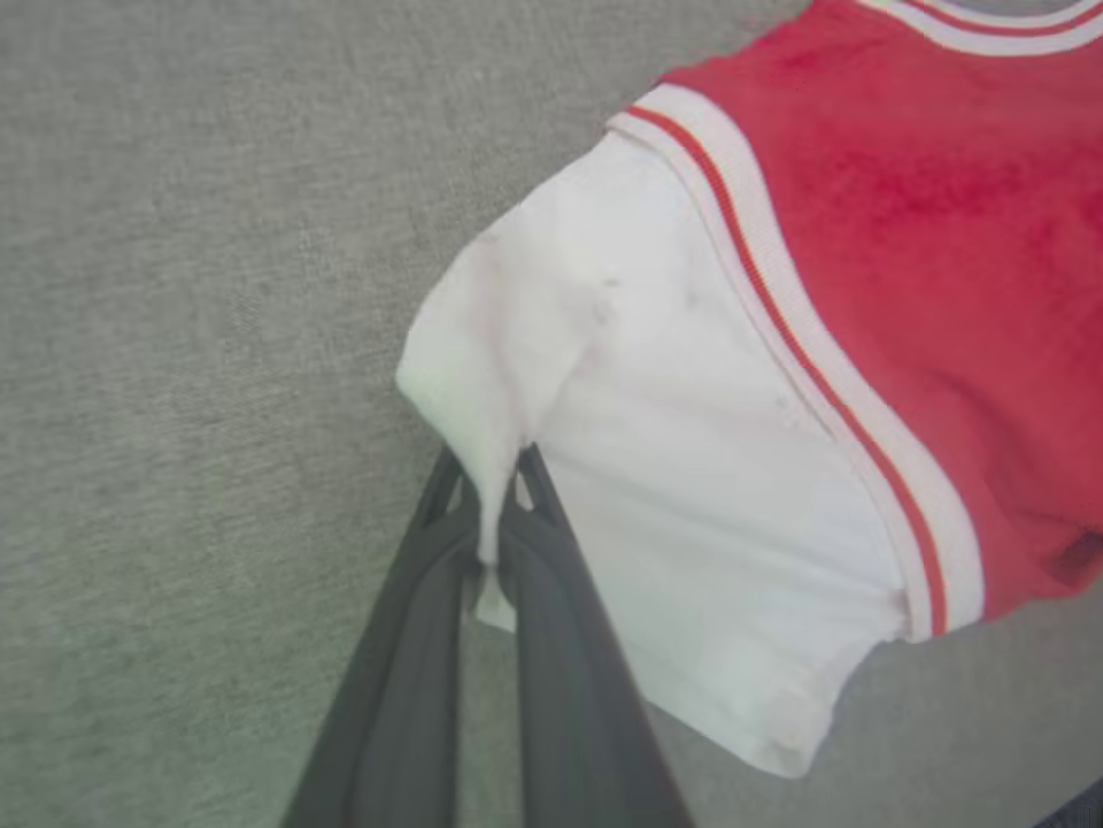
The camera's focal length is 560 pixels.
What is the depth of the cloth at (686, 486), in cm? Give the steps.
Physical span ≈ 13.3 cm
Edge pixels: (496, 223), (838, 695)
Span in pixels = √((838 − 496)² + (695 − 223)²) = 583 px
Distance from the camera = focal length × physical span ÷ span in pixels = 560 × 13.3 ÷ 583 = 12.8 cm
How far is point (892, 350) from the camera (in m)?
0.138
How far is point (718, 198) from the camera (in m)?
0.138
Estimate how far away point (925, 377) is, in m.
0.137
